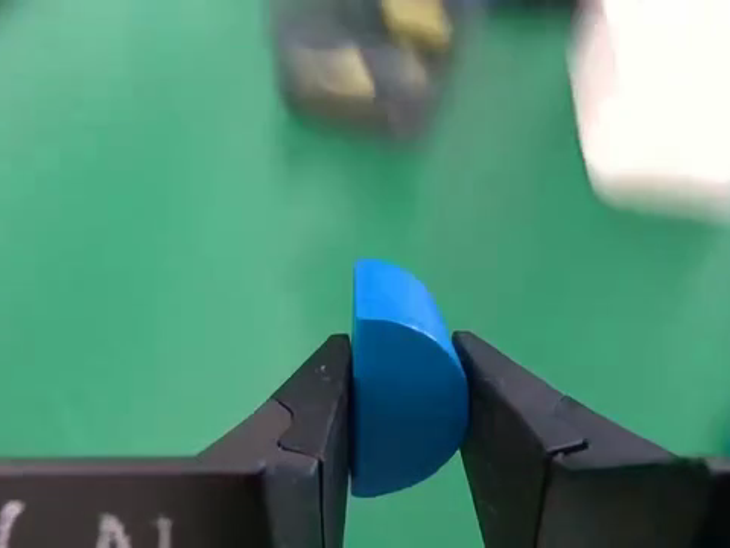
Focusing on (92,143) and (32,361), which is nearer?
(32,361)

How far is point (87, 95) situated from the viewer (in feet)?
1.279

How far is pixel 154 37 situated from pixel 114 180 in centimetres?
17.4

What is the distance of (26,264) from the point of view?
302mm

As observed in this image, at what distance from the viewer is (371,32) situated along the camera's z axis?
464mm

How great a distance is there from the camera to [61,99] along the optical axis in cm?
38.5

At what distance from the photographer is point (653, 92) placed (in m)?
0.325

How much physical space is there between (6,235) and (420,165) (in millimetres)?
289

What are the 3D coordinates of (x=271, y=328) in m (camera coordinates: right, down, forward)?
(-0.056, 0.032, 0.293)

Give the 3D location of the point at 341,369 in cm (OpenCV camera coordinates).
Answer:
(-0.4, 1.7, 8.6)

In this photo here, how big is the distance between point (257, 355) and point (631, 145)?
12.03 inches

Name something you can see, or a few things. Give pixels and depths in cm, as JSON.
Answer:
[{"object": "blue block", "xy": [397, 378], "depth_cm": 8.7}]

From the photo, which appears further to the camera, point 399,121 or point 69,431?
point 399,121

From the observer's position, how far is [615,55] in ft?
1.162

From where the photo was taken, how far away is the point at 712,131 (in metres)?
0.338

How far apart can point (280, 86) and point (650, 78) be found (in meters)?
0.266

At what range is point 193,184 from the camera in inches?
13.77

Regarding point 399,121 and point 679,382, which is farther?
point 399,121
